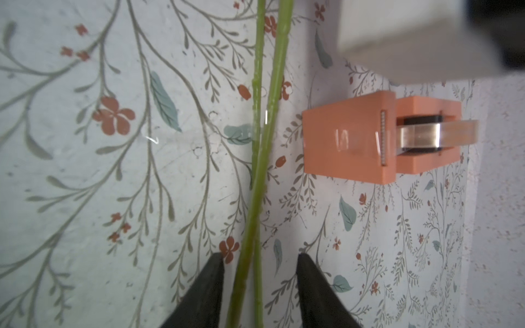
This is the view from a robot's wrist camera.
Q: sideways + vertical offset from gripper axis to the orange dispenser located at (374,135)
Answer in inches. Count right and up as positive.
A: 2.2, 2.3
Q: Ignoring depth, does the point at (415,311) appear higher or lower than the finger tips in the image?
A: Lower
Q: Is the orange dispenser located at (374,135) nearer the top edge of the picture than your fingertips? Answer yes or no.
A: Yes
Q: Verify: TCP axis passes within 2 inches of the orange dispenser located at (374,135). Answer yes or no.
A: No
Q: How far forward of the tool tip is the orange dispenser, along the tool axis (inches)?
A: 1.0
